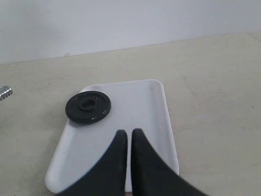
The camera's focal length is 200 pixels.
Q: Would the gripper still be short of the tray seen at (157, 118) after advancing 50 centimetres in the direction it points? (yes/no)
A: no
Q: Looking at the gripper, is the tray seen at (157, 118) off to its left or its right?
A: Right, that's it.
